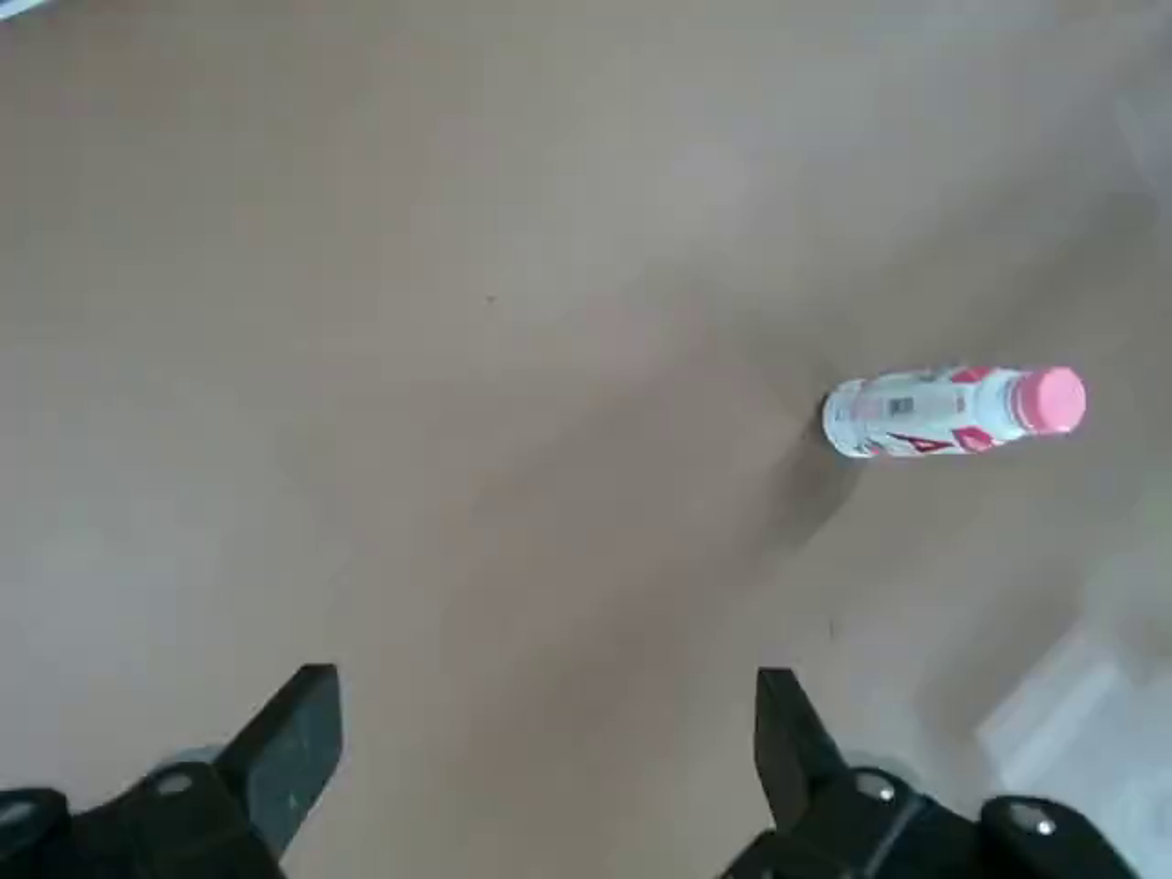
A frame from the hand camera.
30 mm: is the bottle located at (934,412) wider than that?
Yep

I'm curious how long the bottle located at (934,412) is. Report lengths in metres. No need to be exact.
0.20 m

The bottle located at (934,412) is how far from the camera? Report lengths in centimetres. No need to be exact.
49 cm

